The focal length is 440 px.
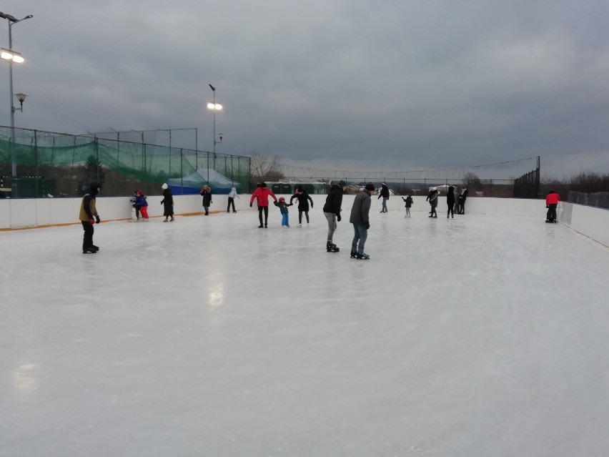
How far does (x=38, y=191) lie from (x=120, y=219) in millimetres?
3539

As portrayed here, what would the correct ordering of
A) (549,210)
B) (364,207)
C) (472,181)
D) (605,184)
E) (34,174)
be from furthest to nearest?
(472,181), (605,184), (549,210), (34,174), (364,207)

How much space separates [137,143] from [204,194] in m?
3.78

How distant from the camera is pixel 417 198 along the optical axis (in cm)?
2891

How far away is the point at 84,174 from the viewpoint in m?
16.3

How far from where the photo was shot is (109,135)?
23062mm

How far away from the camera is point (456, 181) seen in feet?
92.2

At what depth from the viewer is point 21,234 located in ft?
40.8

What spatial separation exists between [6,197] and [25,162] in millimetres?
1353

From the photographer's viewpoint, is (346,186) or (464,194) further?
(346,186)

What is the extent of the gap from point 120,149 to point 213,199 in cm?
648

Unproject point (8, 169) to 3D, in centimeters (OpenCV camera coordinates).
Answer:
(-920, -182, 1369)

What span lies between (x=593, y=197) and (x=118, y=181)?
16.9 metres

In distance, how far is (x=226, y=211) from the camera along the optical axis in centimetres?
2472

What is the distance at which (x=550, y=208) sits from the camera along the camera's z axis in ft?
60.1

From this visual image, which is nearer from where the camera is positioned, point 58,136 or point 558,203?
point 58,136

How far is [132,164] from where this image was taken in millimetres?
19000

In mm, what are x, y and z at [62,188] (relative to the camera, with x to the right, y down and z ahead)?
(-8459, -1399, 15406)

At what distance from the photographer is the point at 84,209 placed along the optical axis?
8.85 m

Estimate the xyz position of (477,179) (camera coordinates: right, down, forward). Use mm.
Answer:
(10441, -2940, 26656)

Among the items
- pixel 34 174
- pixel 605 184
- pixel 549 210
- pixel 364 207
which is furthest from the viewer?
pixel 605 184

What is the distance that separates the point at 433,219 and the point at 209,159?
490 inches

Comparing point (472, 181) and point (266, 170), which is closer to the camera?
point (472, 181)
